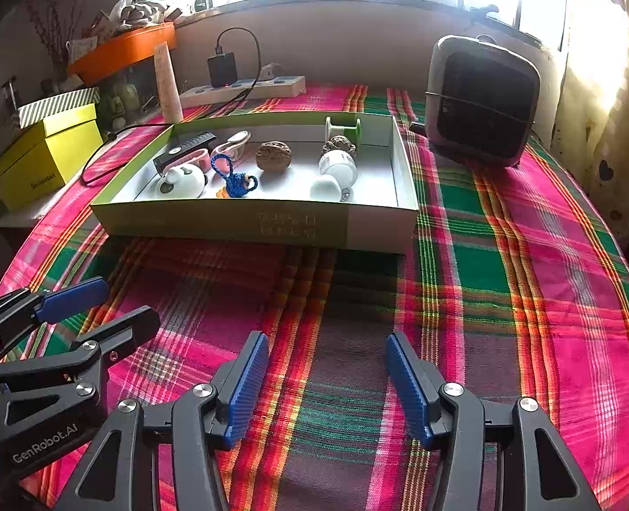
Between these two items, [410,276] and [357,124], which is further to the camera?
[357,124]

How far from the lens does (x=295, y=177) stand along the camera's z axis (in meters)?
0.214

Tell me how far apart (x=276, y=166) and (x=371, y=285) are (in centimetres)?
12.7

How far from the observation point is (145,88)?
430mm

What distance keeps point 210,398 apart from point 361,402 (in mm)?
67

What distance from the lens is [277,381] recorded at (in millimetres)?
112

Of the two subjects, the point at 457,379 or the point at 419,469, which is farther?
the point at 457,379

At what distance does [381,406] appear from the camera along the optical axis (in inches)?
4.02

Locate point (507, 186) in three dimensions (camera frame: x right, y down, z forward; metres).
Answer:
(0.190, -0.072, 0.212)

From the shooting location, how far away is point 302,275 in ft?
0.495

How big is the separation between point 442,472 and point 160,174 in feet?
0.948

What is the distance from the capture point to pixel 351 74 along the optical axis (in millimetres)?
478

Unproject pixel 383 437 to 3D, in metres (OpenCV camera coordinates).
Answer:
(0.029, 0.077, 0.093)

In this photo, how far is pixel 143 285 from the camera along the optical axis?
151 millimetres

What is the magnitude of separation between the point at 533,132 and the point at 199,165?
0.591 m

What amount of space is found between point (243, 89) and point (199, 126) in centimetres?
20.1

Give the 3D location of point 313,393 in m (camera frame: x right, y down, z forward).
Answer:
(-0.001, 0.061, 0.108)

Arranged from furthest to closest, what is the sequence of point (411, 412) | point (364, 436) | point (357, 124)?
point (357, 124) → point (364, 436) → point (411, 412)

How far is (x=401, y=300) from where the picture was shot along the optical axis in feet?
0.450

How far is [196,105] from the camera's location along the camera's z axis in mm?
424

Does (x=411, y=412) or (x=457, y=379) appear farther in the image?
(x=457, y=379)

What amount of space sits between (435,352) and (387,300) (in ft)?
0.123

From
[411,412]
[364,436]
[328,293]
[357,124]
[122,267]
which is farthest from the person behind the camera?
[357,124]
